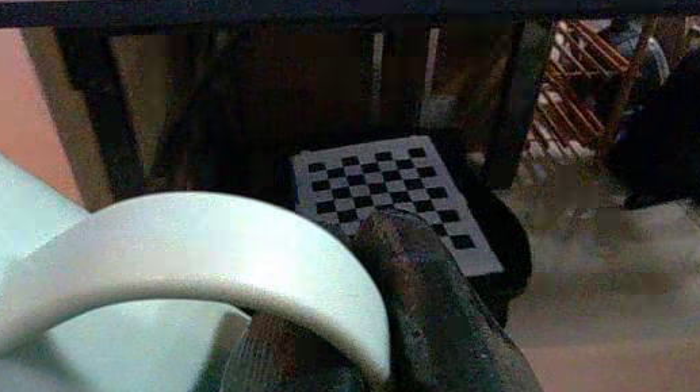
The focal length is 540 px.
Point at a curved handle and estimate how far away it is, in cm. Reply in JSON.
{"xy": [230, 249], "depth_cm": 6.2}
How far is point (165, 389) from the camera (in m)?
0.10
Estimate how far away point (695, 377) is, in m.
0.86
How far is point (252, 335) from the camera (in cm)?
7.2
